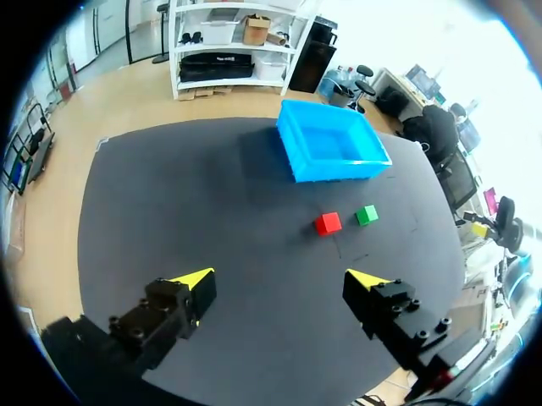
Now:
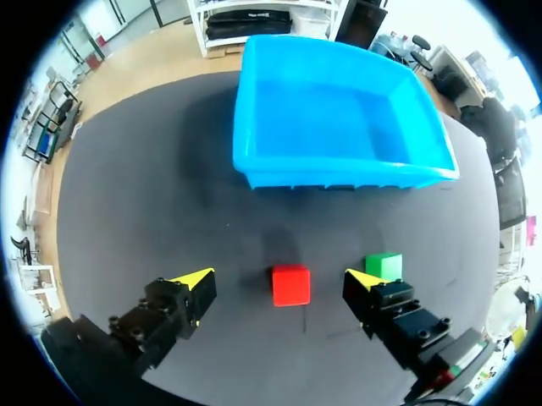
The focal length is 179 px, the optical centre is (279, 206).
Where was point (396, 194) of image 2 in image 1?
[358, 183]
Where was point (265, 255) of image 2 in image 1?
[310, 214]
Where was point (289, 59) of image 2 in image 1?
[299, 115]
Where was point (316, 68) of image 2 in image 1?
[311, 120]
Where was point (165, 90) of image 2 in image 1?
[212, 123]
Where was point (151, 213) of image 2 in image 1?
[233, 200]
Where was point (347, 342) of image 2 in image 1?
[365, 263]
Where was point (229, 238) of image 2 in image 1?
[290, 208]
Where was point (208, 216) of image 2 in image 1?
[276, 198]
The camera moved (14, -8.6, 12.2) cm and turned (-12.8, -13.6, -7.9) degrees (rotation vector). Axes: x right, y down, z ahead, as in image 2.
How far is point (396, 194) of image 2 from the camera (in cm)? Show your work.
Same point in image 1: (358, 183)
Lens distortion: too large to triangulate
Depth ≈ 18.1 cm
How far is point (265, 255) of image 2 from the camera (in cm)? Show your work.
Same point in image 1: (310, 214)
Lens distortion: small
With the camera's turn undone = (310, 214) rotated by (12.8, 13.6, 7.9) degrees = (359, 180)
Parallax in x = 359 − 265 = 94 px
Pixels from centre = 359 − 279 = 80 px
Depth = (focal length × move right − pixels from centre × move ahead) ÷ parallax = (179 × 14 − 80 × 12.2) ÷ 94 = (2506 − 976) ÷ 94 = 1530 ÷ 94 = 16.3 cm
